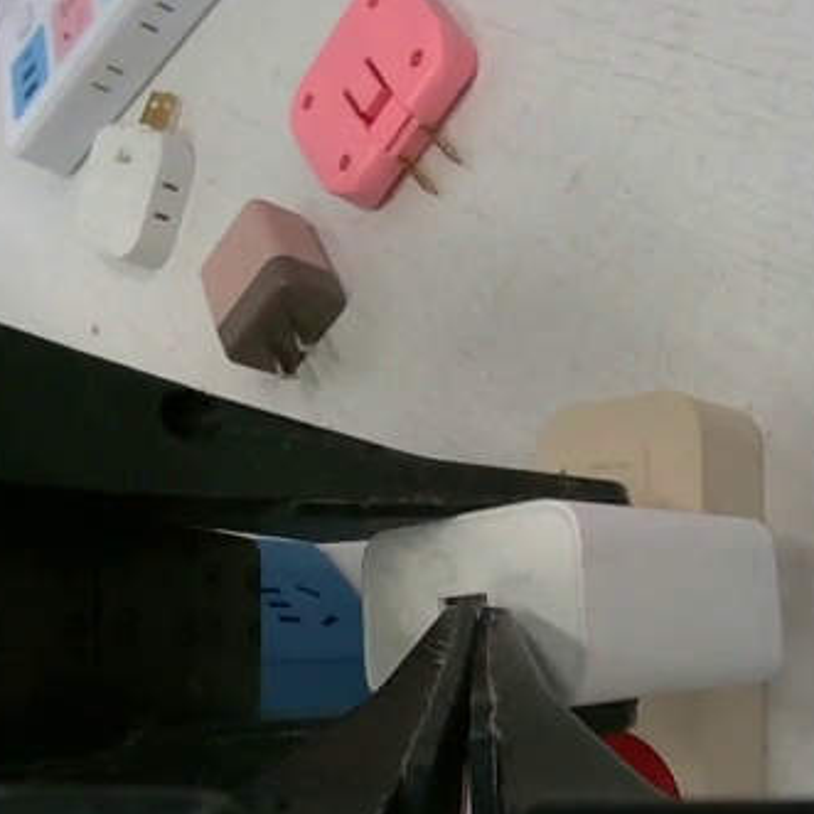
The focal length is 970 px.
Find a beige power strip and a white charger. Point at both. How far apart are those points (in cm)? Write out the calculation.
Beige power strip: at (682, 453), depth ≈ 20.5 cm
White charger: at (136, 178), depth ≈ 40.3 cm
Difference across the image ≈ 23.5 cm
Depth difference = 40.3 − 20.5 = 19.8 cm
Total distance = √(difference across the image² + depth difference²) = √(23.5² + 19.8²) = 30.7 cm
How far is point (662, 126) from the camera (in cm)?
25.3
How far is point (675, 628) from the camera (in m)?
0.155
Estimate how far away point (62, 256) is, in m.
0.477
